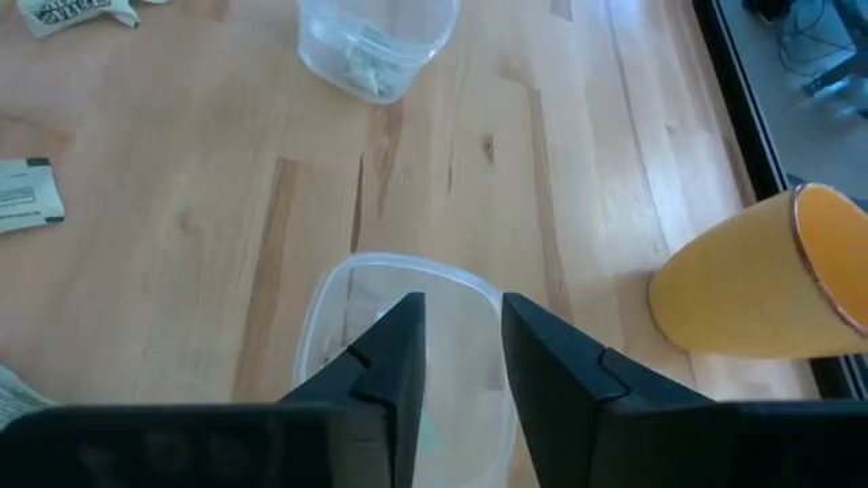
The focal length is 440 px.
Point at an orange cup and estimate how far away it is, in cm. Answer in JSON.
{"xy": [757, 293], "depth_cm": 22.0}
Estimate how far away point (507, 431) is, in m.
0.223
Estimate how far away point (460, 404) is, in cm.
21.9
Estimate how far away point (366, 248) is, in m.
0.232
